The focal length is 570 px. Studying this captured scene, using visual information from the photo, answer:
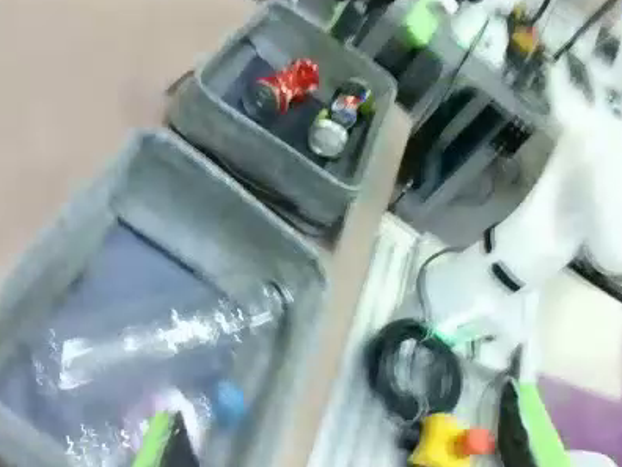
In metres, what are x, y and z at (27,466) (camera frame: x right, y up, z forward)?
(-0.173, -0.139, 0.296)

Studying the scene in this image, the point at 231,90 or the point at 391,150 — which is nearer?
the point at 231,90

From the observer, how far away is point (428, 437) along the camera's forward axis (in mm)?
699

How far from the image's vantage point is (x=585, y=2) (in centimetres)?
201.2

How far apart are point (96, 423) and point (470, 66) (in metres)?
1.616

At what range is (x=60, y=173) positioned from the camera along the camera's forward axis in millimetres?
516

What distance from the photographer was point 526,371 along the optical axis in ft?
2.862

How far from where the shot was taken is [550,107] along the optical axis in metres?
1.744

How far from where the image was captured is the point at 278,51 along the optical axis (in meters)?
0.791

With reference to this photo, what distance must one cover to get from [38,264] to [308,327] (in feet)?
0.747

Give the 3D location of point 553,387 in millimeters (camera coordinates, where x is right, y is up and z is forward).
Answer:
(400, -250, 857)

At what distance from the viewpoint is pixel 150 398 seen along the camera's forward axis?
43.6 centimetres

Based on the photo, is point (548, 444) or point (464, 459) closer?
point (548, 444)

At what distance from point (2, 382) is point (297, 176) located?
35.4 cm

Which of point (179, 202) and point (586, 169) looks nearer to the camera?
point (179, 202)

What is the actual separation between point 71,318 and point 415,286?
596 millimetres

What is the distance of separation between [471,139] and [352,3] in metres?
1.681

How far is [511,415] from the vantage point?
129 mm

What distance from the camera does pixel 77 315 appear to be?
44.2cm

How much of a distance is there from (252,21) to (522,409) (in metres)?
0.672

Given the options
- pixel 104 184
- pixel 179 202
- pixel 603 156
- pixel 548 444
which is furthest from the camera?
pixel 603 156

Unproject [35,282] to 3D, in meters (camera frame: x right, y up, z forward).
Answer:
(-0.189, -0.032, 0.359)

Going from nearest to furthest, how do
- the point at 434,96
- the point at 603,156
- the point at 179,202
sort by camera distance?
the point at 179,202
the point at 603,156
the point at 434,96
